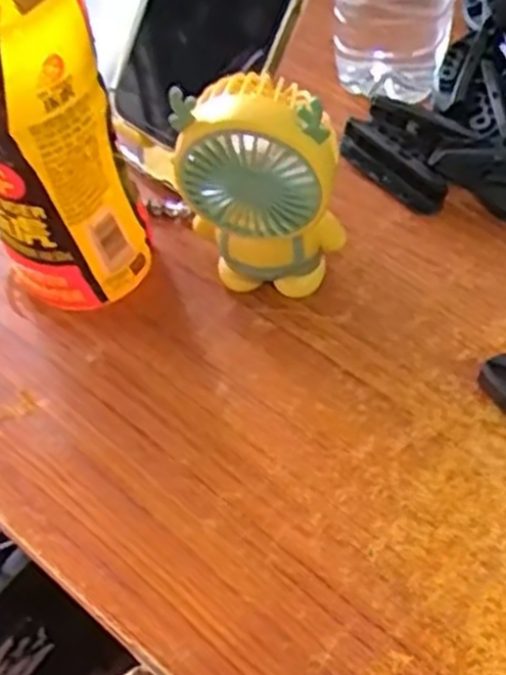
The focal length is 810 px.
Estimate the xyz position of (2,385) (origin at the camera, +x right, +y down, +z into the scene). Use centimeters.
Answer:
(-12.0, 2.4, 39.4)

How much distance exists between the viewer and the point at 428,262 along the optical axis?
419 millimetres

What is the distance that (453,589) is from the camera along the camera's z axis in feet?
1.028

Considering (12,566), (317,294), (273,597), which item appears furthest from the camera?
(12,566)

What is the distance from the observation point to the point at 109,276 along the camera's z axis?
0.405m

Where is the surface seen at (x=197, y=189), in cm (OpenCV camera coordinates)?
(-2.3, -6.3, 36.0)

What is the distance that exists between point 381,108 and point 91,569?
0.299 m

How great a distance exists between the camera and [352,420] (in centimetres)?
36.6

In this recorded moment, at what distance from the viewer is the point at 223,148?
1.107 feet

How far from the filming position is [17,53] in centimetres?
30.6

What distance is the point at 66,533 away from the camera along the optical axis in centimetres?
34.6

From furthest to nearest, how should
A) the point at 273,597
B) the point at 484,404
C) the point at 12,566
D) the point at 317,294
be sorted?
1. the point at 12,566
2. the point at 317,294
3. the point at 484,404
4. the point at 273,597

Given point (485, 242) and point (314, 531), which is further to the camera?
point (485, 242)

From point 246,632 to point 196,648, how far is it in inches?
0.82

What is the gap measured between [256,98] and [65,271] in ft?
0.411

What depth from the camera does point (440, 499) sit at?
0.338 m

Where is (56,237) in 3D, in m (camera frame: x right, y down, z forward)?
(-0.089, -0.044, 0.382)

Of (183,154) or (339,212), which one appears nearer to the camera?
(183,154)

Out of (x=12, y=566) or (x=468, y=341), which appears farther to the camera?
(x=12, y=566)

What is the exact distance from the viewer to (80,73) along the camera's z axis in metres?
0.333

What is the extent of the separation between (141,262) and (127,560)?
15.6 cm

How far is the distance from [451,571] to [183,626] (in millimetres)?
111

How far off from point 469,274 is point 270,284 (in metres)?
0.101
